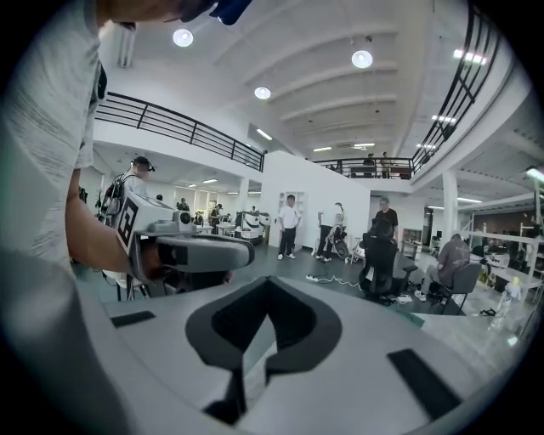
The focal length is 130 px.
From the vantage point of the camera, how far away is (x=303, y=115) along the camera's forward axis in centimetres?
539.1

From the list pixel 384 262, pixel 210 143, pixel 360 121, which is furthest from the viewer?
pixel 360 121

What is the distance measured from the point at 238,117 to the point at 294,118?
10.023 feet

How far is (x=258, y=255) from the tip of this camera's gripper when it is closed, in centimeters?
334.1

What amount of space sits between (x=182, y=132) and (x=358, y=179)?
617.5 cm

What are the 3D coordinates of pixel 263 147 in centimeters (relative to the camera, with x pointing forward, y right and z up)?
(706.2, -43.3, 401.5)

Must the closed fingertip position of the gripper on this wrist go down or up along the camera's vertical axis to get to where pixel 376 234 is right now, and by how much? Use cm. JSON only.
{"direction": "down", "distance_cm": 16.2}

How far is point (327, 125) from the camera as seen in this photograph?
5.567 m

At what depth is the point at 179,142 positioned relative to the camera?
2801 millimetres

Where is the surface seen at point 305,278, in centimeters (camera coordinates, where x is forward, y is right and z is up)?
(218.8, 65.4, -117.8)

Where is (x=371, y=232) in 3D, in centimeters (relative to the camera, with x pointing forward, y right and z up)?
(122.3, 115.2, -19.8)

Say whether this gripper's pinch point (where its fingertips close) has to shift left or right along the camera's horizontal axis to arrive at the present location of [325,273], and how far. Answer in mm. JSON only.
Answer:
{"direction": "right", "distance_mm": 1140}

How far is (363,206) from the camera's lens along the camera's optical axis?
3.137 m

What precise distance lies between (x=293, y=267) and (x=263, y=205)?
3.025 m

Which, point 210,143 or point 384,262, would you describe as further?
point 210,143

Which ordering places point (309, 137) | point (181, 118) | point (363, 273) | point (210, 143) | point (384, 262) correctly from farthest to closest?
point (309, 137), point (210, 143), point (181, 118), point (363, 273), point (384, 262)

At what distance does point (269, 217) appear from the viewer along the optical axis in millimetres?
4869

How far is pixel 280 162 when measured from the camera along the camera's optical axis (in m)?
4.852

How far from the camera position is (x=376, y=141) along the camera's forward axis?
5.409 metres

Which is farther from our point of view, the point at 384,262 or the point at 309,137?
the point at 309,137

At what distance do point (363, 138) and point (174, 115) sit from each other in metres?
8.724

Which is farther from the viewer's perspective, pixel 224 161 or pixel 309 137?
pixel 309 137

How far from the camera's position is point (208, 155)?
3.578 metres

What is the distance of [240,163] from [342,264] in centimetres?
468.5

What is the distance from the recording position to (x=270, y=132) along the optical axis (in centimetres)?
578.9

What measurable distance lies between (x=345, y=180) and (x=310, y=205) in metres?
1.329

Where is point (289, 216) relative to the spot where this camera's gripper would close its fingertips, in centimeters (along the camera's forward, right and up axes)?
(305.3, 48.2, 2.2)
